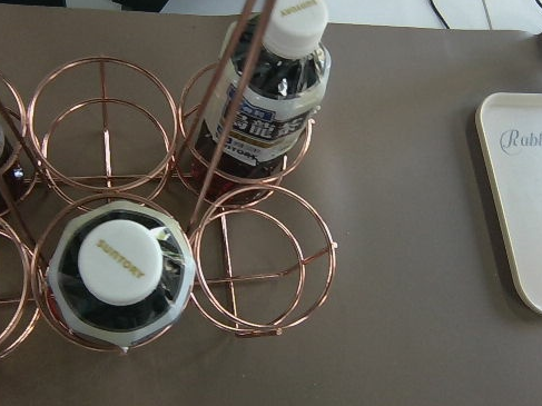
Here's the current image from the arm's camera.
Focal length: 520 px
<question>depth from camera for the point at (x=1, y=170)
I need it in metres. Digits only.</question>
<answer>0.278</answer>
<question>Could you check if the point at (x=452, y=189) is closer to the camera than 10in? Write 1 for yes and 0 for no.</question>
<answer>0</answer>
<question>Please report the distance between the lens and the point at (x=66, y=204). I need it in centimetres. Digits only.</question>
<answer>39.6</answer>
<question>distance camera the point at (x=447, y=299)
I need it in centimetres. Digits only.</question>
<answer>46.9</answer>
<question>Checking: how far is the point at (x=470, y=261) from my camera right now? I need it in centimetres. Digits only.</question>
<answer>48.6</answer>
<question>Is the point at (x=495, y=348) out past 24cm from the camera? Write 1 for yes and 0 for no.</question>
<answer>1</answer>
